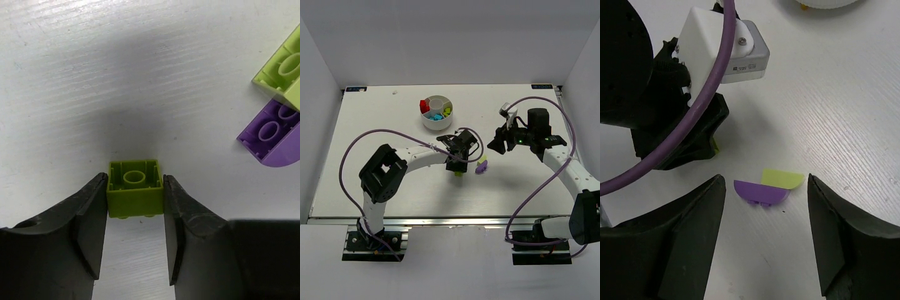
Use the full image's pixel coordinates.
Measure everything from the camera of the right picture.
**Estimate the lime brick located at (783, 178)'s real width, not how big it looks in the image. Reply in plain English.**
To grasp the lime brick located at (783, 178), the gripper must open about 2.0 centimetres.

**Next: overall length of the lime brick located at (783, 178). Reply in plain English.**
In real life, the lime brick located at (783, 178) is about 4.7 centimetres long.

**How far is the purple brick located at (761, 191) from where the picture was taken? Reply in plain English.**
The estimated depth of the purple brick located at (761, 191) from the camera is 27.7 centimetres.

